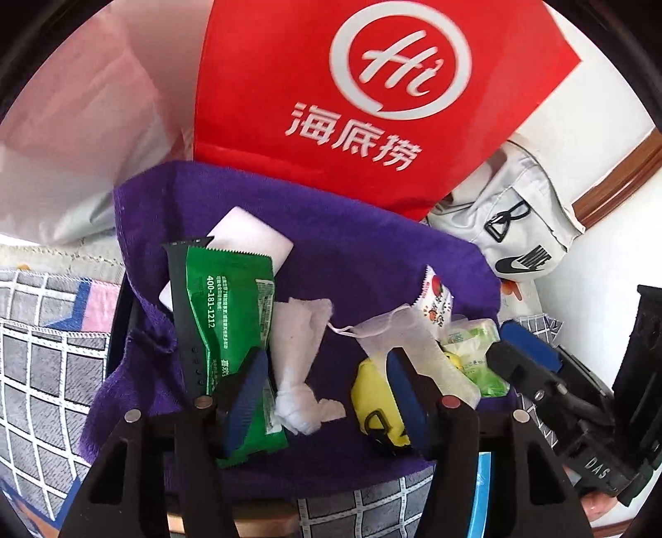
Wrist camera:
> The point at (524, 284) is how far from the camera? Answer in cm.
39.4 cm.
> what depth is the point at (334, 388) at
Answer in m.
0.169 m.
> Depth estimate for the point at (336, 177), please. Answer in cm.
18.7 cm.
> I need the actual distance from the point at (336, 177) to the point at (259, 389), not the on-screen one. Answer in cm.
16.1 cm.
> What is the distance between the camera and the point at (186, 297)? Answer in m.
0.117 m.
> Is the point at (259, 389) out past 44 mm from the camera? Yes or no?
Yes.
